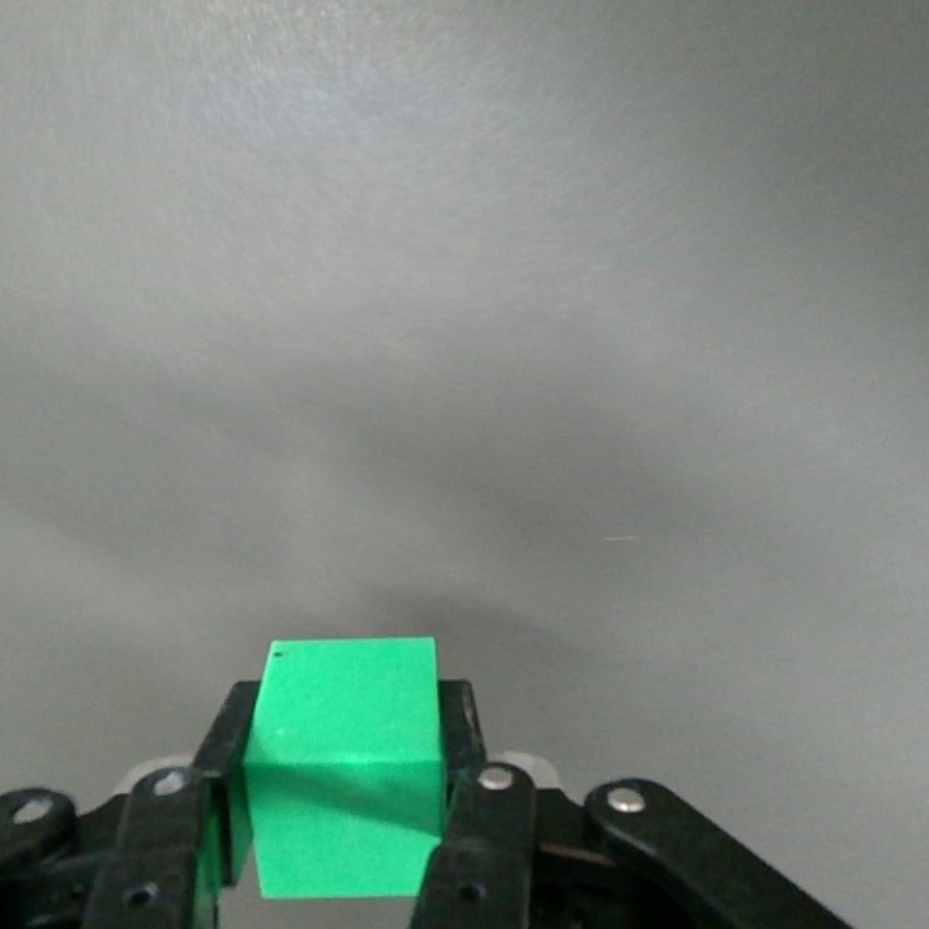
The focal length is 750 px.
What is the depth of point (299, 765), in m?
0.126
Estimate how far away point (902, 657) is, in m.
0.230
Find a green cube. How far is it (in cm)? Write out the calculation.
Position in the image: (345, 767)
Opposite edges: (245, 771), (444, 766)
Span in the image = √((444 - 245)² + (771 - 766)²) = 199 px
Actual span ≈ 3.4 cm
Depth = focal length × actual span / span in the image = 750 × 3.4 / 199 = 12.8 cm
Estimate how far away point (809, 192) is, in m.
0.193
